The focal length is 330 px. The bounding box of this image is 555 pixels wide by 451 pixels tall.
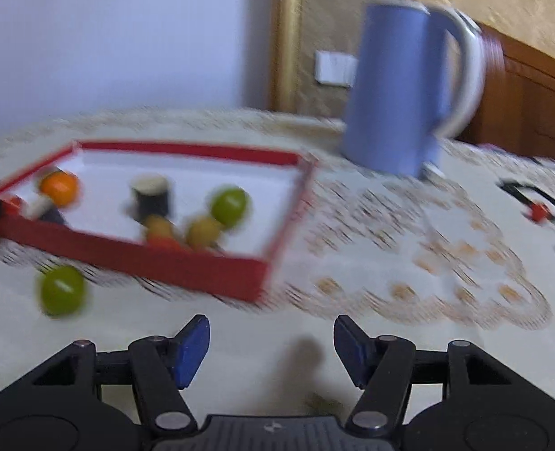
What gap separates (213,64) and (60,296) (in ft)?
3.072

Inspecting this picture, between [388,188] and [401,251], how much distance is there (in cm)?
13.0

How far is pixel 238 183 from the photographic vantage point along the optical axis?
13.78 inches

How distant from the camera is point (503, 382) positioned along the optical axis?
0.064m

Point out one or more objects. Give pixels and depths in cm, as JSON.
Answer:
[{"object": "green round fruit", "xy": [229, 206], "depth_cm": 25.6}, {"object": "blue kettle", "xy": [406, 86], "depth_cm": 36.6}, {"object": "red-walled box", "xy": [168, 264], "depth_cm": 20.0}]

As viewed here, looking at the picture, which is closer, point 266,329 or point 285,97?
point 266,329

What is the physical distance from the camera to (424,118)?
37.7 centimetres

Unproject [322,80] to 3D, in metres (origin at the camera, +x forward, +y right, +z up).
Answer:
(0.884, 0.128, 0.411)

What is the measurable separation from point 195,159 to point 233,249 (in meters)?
0.161

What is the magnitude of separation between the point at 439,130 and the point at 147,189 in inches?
13.10

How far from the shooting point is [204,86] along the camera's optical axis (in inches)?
37.89

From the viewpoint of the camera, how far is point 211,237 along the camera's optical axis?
0.238 m

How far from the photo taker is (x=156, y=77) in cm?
93.3

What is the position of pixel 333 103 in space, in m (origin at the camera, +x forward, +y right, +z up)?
(0.924, 0.162, 0.356)

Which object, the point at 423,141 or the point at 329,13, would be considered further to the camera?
the point at 329,13

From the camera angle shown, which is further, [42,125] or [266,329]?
[42,125]

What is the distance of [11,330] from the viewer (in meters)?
0.158

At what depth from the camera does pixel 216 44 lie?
0.902m
